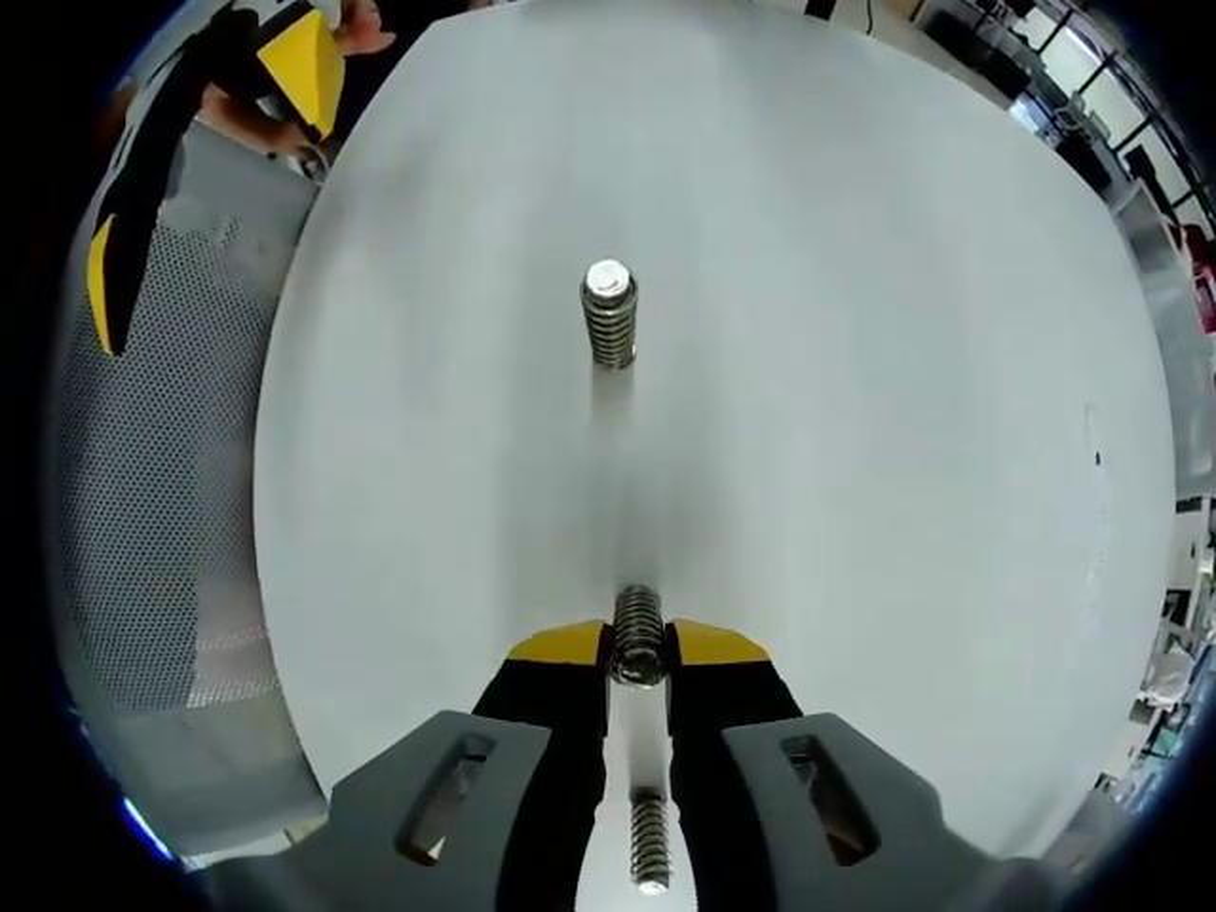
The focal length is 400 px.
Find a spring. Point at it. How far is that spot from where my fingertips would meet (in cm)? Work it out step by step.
Where the fingertips would meet: pixel (636, 631), depth ~ 12.5 cm
Spring: pixel (610, 289), depth ~ 9.7 cm
Ahead = object depth - fingertip depth = 9.7 - 12.5 = -2.8 cm
Right of the fingertips ~ -0.7 cm
Down from the fingertips ~ -10.2 cm
Distance = sqrt(ahead**2 + right**2 + down**2) = sqrt((-2.8)**2 + (-0.7)**2 + (-10.2)**2) = 10.6 cm
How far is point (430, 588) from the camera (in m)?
0.142
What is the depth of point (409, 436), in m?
0.150
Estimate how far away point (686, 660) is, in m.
0.079
